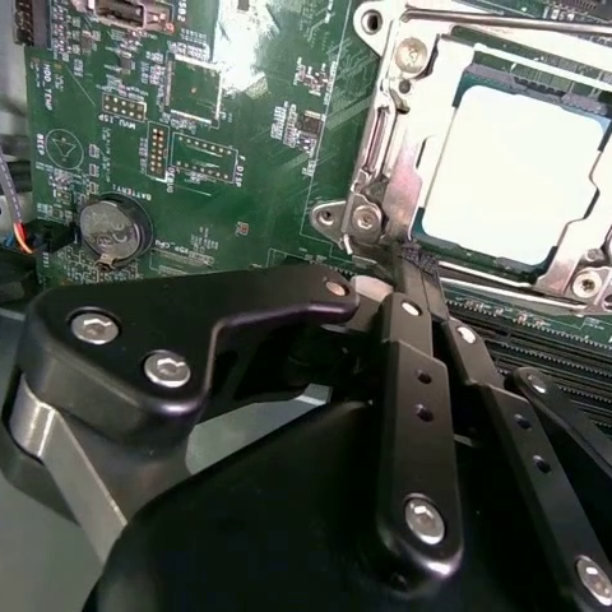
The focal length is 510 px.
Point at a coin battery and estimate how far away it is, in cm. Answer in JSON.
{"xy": [112, 228], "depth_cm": 16.0}
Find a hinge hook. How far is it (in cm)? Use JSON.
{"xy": [367, 221], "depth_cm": 15.1}
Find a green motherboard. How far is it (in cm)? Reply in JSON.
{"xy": [218, 142], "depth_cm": 15.0}
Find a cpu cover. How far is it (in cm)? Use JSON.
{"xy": [402, 121], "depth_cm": 13.6}
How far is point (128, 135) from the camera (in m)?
0.152
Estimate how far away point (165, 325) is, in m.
0.081
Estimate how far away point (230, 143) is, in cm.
15.0
